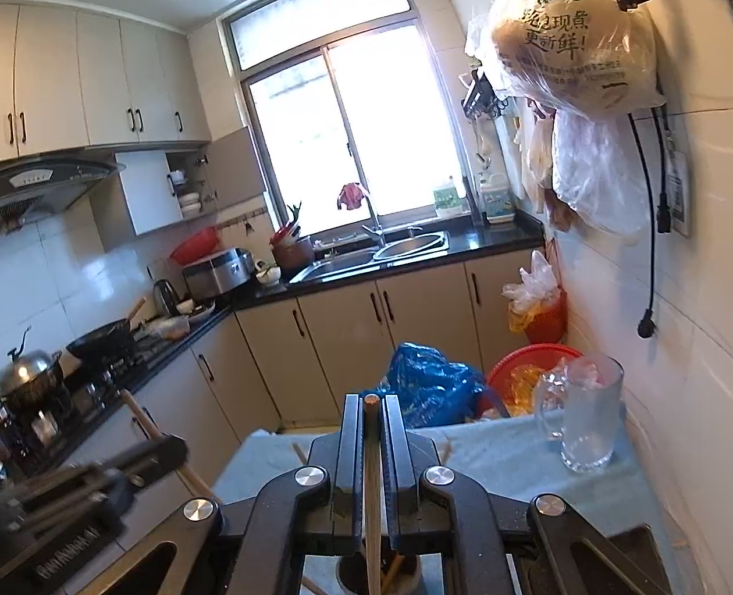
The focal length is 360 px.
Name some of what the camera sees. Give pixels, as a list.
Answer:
- dark phone (610, 579)

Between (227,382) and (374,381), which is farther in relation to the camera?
(374,381)

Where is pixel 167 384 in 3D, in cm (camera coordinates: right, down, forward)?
(-75.0, 32.1, 116.6)

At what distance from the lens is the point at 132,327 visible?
1.514 metres

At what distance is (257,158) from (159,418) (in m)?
1.520

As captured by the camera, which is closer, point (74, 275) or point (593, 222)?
point (593, 222)

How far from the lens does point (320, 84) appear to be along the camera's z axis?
182.8cm

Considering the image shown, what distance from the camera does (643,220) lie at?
1.446 feet

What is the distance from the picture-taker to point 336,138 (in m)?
1.921

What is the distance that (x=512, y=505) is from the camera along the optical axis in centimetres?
6.5

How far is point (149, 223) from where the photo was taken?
1.485m

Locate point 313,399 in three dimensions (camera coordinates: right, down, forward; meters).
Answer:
(-0.274, 0.522, 1.773)

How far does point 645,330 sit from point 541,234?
86.6 cm

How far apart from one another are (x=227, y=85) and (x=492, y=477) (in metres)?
2.313

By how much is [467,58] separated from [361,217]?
1109 mm

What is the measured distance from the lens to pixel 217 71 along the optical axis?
1.772 m

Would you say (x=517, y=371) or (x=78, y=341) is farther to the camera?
(x=78, y=341)

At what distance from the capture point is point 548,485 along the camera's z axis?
15.47 inches
